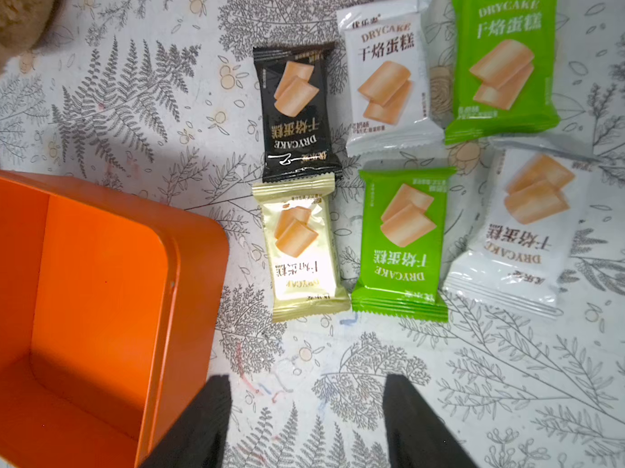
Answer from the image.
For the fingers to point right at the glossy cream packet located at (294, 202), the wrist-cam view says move up.
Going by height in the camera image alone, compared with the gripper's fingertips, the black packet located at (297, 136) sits higher.
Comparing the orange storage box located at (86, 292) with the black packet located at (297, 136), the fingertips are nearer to the black packet.
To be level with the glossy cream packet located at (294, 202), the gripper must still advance 0.107 m.
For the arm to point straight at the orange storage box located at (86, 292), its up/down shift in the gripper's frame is 0.081 m down.
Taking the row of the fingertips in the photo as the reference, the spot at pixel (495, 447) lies below it.
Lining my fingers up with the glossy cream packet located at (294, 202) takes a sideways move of 0.009 m to the left.
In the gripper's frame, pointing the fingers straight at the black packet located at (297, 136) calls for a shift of 0.007 m to the left and 0.046 m up.
